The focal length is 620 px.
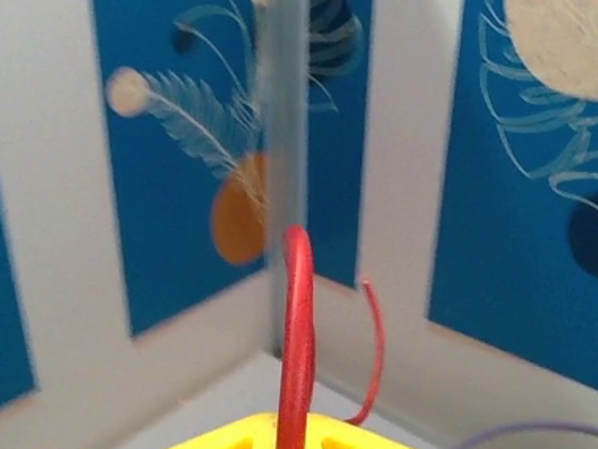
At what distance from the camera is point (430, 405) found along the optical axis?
2.836 ft

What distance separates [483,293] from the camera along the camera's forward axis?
2.496 ft

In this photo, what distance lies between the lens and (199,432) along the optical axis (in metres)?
0.806

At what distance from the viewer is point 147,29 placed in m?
0.665

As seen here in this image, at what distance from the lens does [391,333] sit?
0.874m

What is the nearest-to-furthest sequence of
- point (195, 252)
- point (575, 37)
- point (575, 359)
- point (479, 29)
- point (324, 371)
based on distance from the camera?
1. point (575, 37)
2. point (479, 29)
3. point (575, 359)
4. point (195, 252)
5. point (324, 371)

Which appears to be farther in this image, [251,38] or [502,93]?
[251,38]

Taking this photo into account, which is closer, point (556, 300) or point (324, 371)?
point (556, 300)

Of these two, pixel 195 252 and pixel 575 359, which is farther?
pixel 195 252

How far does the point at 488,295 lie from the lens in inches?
29.79

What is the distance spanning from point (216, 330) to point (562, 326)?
459 mm

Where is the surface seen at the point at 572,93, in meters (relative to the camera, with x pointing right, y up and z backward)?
(0.274, 0.131, -0.626)

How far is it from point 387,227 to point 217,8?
351mm

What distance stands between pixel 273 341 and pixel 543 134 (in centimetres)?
53.4

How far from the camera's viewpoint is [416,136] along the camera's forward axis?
0.757 metres

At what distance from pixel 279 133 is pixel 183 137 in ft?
0.531

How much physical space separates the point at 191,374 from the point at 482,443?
0.405 m

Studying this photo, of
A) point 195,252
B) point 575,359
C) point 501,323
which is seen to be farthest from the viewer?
point 195,252

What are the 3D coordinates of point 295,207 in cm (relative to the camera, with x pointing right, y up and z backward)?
(-0.6, 2.5, -90.4)

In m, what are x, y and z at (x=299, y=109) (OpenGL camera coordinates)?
(0.001, 0.157, -0.847)

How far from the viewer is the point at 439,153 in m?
0.744

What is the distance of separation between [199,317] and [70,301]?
21.4 cm

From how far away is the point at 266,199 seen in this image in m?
0.901
